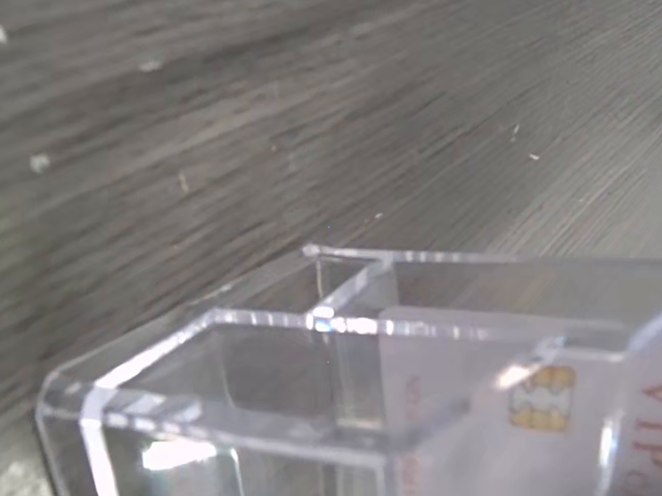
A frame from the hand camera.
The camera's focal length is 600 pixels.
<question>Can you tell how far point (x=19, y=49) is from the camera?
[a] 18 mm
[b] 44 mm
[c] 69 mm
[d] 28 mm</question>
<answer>c</answer>
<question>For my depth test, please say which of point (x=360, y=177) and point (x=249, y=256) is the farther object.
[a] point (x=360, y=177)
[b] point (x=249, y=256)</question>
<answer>a</answer>
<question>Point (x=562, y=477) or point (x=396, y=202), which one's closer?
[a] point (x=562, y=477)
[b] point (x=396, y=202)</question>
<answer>a</answer>
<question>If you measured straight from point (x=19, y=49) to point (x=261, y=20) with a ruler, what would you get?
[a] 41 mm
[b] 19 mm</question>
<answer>a</answer>
